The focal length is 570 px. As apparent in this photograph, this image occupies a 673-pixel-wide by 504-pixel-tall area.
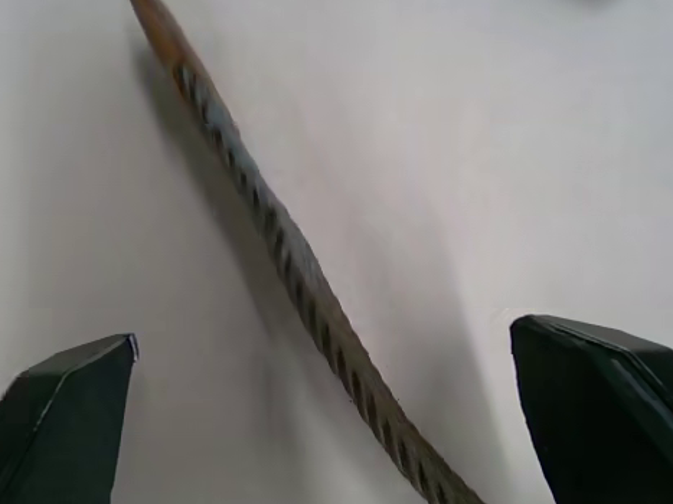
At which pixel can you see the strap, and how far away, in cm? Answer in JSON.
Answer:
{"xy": [307, 285], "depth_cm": 10.8}

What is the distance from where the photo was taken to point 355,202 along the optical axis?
0.401 ft

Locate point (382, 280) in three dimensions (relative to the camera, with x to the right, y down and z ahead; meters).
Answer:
(0.009, 0.006, 0.117)

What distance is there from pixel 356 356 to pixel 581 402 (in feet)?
0.13

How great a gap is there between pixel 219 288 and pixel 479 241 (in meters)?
0.06

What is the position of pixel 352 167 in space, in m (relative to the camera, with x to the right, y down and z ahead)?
(0.003, -0.018, 0.125)

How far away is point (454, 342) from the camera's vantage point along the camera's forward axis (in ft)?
0.37

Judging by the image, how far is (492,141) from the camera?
128 millimetres

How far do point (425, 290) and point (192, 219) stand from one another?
5.2 centimetres

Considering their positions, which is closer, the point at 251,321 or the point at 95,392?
the point at 95,392

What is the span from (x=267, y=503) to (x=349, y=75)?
3.73 inches

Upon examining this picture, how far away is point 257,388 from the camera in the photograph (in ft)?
0.36

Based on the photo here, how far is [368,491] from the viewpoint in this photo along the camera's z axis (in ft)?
0.35

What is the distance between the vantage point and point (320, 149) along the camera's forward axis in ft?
0.41

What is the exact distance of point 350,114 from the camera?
0.420 ft

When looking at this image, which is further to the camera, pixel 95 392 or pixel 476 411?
pixel 476 411

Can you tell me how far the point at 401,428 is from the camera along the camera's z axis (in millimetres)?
101
